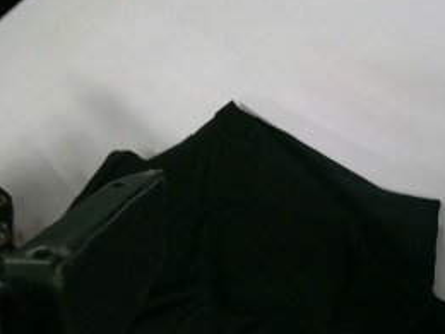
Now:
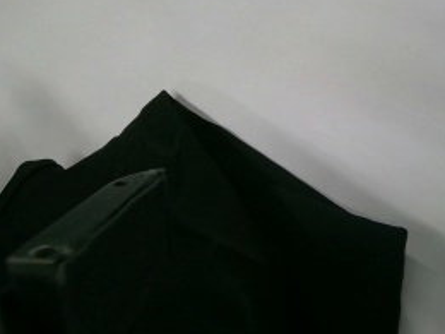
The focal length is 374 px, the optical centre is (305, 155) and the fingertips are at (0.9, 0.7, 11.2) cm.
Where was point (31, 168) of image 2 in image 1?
[119, 156]
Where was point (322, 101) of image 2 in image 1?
[367, 114]
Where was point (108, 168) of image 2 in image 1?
[191, 159]
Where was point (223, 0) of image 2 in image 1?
[280, 34]
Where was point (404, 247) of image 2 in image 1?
[438, 215]
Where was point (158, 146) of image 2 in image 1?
[234, 141]
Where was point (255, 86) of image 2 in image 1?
[310, 100]
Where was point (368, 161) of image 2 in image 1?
[406, 158]
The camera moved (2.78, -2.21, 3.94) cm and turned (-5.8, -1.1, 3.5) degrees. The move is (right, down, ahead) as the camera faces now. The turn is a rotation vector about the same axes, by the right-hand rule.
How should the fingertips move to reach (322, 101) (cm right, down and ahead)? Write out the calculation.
Match in image 1: (367, 114)
Lens distortion: small
With the camera's turn undone = (367, 114) rotated by (5.8, 1.1, -3.5) degrees = (372, 71)
Parallax in x = 372 - 322 = 50 px
Pixels from centre = 372 - 305 = 67 px
Depth = (focal length · move right - pixels from centre · move ahead) / parallax = (374 · 2.78 - 67 · 3.94) / 50 = (1039.72 - 263.98) / 50 = 775.74 / 50 = 15.5 cm
Right of the camera = (x - centre x) · depth / focal length = (322 - 305) · 15.5 / 374 = 0.7 cm
Down from the camera = (y - centre y) · depth / focal length = (101 - 155) · 15.5 / 374 = -2.2 cm
From the fingertips = (right, down, depth) - fingertips = (0.7, -2.2, 15.5) - (0.9, 0.7, 11.2) = (-0.2, -2.9, 4.3) cm
Would closing now pinch that exact spot? no
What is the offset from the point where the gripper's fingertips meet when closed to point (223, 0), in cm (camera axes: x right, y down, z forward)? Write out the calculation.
Match in image 1: (280, 34)
Lens distortion: small
With the camera's turn undone = (280, 34) rotated by (5.8, 1.1, -3.5) degrees = (278, -8)
Parallax in x = 278 - 223 = 55 px
Pixels from centre = 278 - 305 = -27 px
Depth = (focal length · move right - pixels from centre · move ahead) / parallax = (374 · 2.78 - (-27) · 3.94) / 55 = (1039.72 - (-106.38)) / 55 = 1146.1 / 55 = 20.8 cm
Right of the camera = (x - centre x) · depth / focal length = (223 - 305) · 20.8 / 374 = -4.6 cm
Down from the camera = (y - centre y) · depth / focal length = (0 - 155) · 20.8 / 374 = -8.6 cm
From the fingertips = (right, down, depth) - fingertips = (-4.6, -8.6, 20.8) - (0.9, 0.7, 11.2) = (-5.5, -9.3, 9.6) cm
Would closing now pinch that exact spot? no
